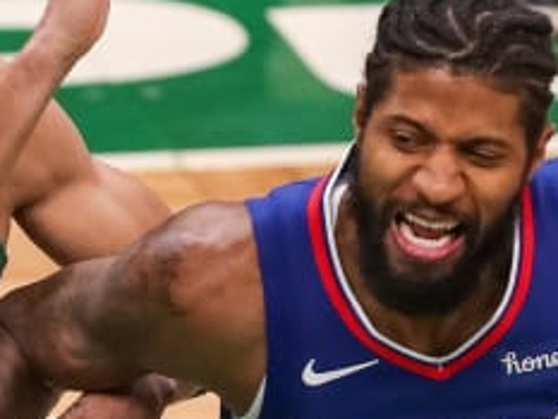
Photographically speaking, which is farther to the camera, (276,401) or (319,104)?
(319,104)

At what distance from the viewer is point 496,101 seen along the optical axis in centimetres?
911

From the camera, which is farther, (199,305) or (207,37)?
(207,37)

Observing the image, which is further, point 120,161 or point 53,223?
point 120,161

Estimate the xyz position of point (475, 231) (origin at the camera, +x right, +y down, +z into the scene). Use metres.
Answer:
(0.28, 0.03, 9.22)

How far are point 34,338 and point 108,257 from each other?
0.26 m

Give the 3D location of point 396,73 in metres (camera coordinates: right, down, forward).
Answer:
(0.17, -0.19, 9.19)

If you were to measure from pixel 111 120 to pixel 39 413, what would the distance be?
804cm

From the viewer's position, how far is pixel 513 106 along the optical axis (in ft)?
30.0

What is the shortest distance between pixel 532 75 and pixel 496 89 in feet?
0.34

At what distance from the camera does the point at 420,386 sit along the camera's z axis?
378 inches

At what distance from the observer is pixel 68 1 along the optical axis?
8.64 meters

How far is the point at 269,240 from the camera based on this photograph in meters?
9.63

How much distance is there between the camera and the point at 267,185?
55.3ft

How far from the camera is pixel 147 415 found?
9.69 metres

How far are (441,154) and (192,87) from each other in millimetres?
9182

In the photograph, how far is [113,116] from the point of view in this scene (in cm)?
1788

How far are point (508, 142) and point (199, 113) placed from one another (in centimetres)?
876

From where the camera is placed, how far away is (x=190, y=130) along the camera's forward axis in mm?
17675

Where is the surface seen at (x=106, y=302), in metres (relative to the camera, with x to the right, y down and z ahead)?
(-0.26, 0.14, 9.62)

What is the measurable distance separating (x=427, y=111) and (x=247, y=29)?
1002 cm
